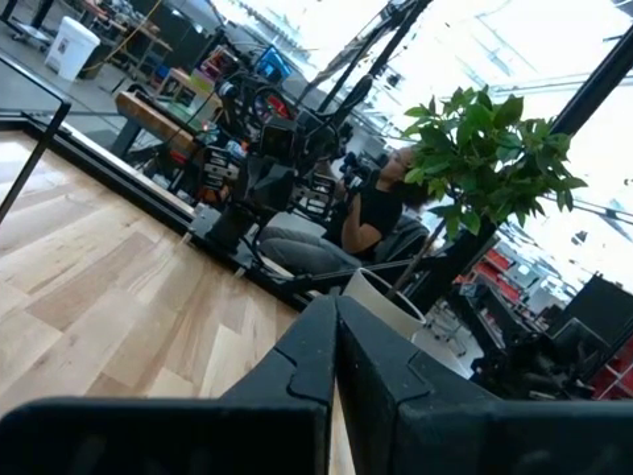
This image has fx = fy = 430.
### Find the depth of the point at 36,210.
502 mm

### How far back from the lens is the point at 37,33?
4953 mm

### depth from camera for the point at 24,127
668 mm

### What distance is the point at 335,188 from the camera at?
599 mm

